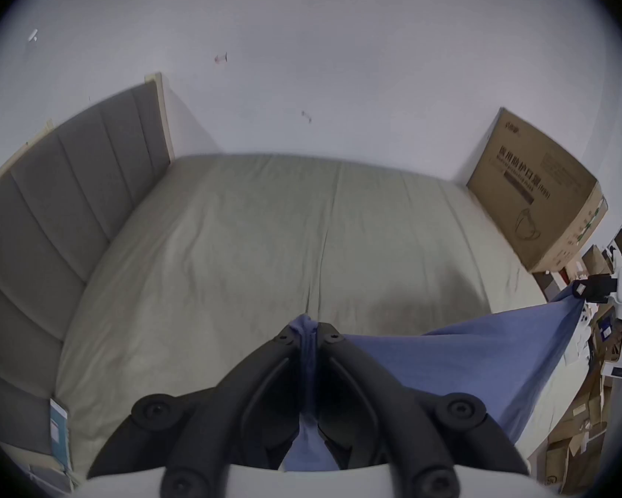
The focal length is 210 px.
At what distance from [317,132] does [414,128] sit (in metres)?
0.416

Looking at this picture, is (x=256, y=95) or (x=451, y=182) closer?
(x=256, y=95)

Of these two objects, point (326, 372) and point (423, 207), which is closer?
point (326, 372)

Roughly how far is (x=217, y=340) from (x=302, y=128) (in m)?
0.762

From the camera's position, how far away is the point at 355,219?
0.584 m

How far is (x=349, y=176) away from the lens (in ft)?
2.450

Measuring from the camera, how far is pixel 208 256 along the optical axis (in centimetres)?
44.1

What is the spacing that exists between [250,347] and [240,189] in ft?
1.541

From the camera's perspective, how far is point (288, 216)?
557 millimetres

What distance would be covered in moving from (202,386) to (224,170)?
669 millimetres

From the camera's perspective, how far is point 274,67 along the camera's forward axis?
546mm

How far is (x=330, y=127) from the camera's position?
738mm

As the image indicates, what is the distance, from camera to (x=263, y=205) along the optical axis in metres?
0.576

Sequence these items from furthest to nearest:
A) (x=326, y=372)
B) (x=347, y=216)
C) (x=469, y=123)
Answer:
(x=469, y=123), (x=347, y=216), (x=326, y=372)

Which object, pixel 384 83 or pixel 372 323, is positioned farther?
pixel 384 83

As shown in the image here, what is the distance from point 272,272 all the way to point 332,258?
0.141 m

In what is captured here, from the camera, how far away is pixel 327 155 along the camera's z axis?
32.49 inches

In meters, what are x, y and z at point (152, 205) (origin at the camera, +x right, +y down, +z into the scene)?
(-0.496, -0.131, 0.532)

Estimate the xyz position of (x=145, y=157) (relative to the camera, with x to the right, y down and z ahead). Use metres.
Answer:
(-0.569, -0.308, 0.529)

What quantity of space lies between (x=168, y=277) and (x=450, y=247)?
0.765 metres

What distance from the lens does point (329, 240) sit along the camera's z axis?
52.0 cm

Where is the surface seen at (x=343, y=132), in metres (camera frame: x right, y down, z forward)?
(0.132, -0.464, 0.751)

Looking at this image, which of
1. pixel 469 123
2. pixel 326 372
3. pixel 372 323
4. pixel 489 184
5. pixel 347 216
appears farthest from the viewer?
pixel 489 184
